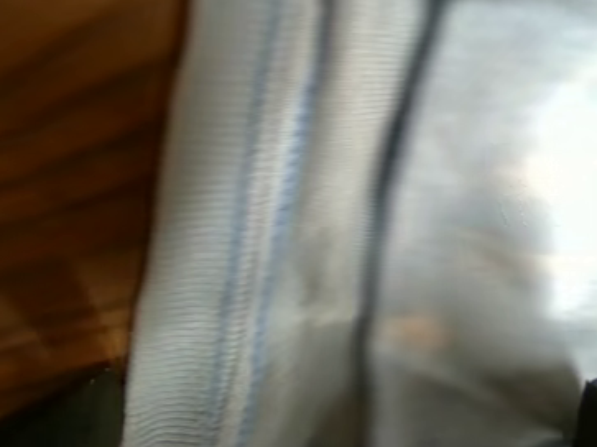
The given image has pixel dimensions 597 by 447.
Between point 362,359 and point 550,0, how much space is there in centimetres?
6.9

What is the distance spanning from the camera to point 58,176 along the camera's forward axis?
0.290 ft

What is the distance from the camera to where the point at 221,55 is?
0.09 metres

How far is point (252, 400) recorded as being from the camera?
0.10 metres

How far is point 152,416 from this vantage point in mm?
103

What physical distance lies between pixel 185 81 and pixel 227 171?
0.02 metres

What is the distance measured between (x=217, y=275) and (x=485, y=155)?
0.168 ft

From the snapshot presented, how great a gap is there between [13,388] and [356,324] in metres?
0.06

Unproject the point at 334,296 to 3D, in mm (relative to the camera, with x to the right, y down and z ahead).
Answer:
(7, 13, 97)

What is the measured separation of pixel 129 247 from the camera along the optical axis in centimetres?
9.4

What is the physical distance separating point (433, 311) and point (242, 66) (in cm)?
5.5

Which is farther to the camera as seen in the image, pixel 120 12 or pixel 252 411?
pixel 252 411

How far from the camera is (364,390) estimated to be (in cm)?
9.9

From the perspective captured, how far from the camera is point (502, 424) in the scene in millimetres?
99

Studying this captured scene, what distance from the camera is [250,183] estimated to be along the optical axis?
0.09m

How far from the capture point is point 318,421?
103 millimetres

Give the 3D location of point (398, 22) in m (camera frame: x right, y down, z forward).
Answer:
(0.016, -0.032, 0.084)

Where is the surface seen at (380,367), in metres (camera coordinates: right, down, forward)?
(0.015, 0.027, 0.099)

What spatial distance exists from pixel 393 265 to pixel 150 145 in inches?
1.82
